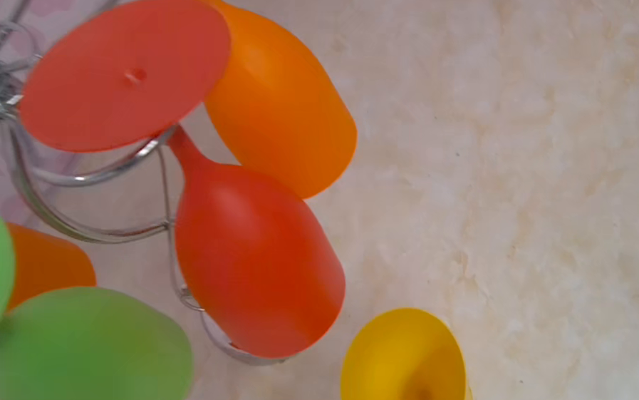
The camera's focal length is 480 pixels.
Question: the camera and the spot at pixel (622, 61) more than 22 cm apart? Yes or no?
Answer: Yes

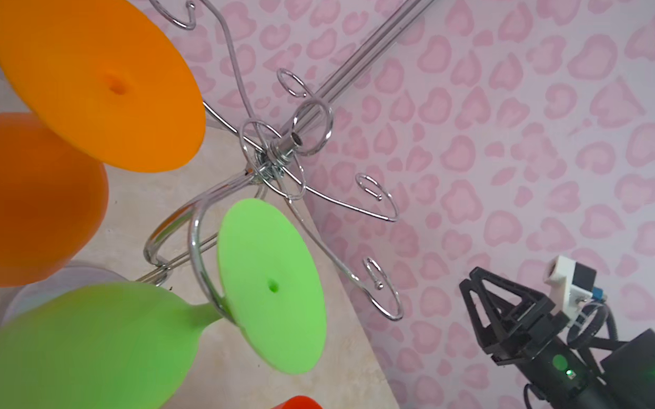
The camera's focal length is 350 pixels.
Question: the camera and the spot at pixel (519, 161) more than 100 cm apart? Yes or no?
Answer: No

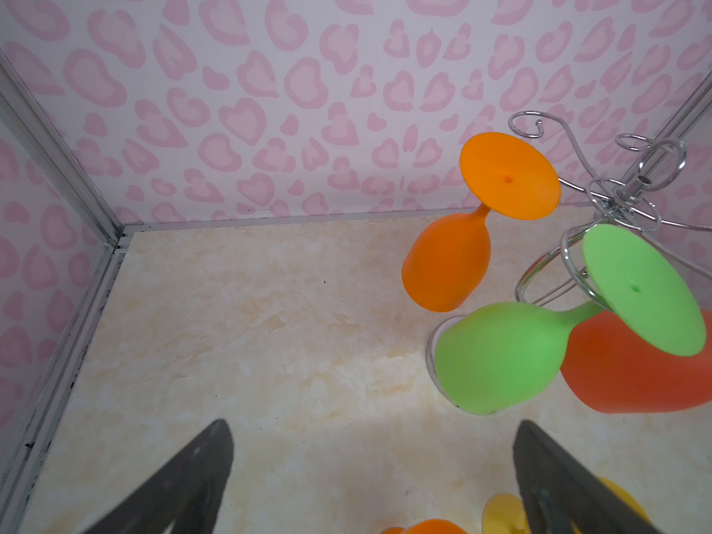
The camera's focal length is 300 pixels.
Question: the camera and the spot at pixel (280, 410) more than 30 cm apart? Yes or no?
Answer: Yes

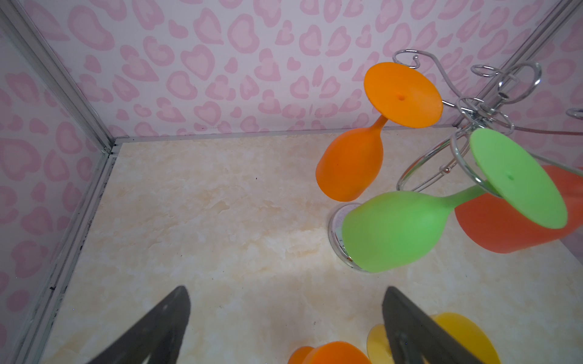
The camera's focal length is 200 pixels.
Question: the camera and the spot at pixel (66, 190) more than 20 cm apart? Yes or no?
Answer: Yes

